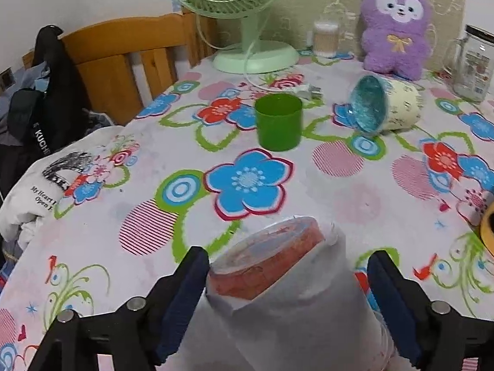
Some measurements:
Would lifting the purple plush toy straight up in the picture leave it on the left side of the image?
no
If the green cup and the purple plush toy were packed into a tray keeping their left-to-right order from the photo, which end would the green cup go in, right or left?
left
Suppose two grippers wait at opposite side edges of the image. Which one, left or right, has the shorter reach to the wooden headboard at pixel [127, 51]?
left
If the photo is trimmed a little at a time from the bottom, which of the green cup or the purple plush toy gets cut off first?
the green cup
